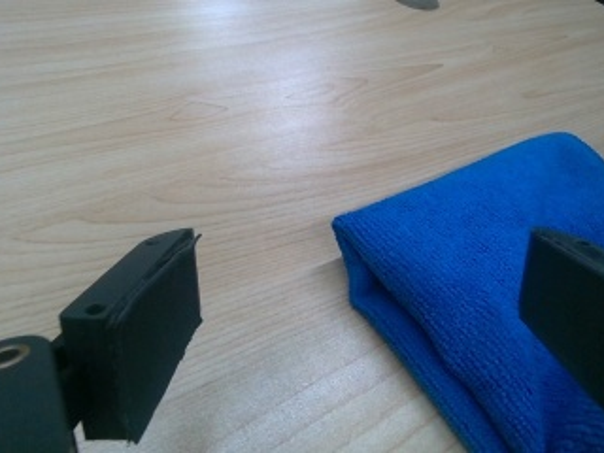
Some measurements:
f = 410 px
How far apart, point to point, are pixel [97, 127] and pixel [497, 136]?
(A) 9.0 inches
(B) 4.7 inches
(C) 2.5 inches
A

Who is nearer to the camera, pixel [272, 19] or pixel [553, 423]?
(A) pixel [272, 19]
(B) pixel [553, 423]
B

Tell me how far into the scene pixel [216, 276] sits, measured from the camera.
(A) 3.5 inches
(B) 6.3 inches
B

Quick one: pixel [306, 423] nearer the lens than pixel [542, 51]?
(A) No
(B) Yes
B

